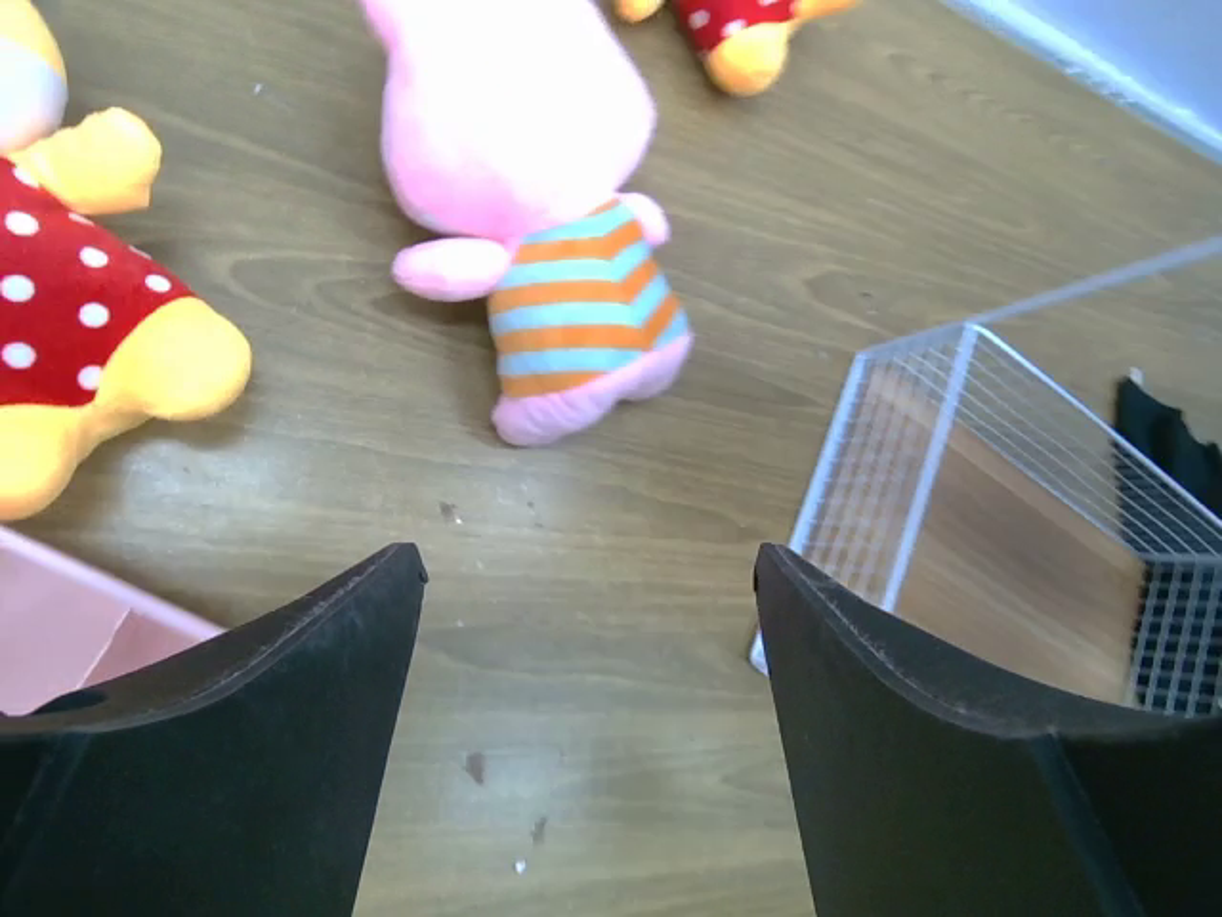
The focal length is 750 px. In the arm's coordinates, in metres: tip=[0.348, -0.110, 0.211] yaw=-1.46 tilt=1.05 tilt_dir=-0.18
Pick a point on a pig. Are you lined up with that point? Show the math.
Pig: pixel (556, 251)
Going straight down, the gripper lands at: (399, 555)
Error right in the image ≈ 0.047 m
Error up in the image ≈ 0.123 m
Image right, in the arm's axes = (cos(yaw), sin(yaw)) = (cos(-1.46), sin(-1.46)) = (0.111, -0.994)
Image up, in the arm's axes = (-sin(yaw), cos(yaw)) = (0.994, 0.111)
Move = error right × image right + error up × image up = 0.047 × (0.111, -0.994) + 0.123 × (0.994, 0.111) = (0.127, -0.033) m
New position = tip + move = (0.348, -0.110) + (0.127, -0.033) = (0.475, -0.143) m
Distance to move = √(0.127² + (-0.033)²) = 0.131 m
Lined up (within 0.02 m)? 0.131 ≥ 0.02, so no
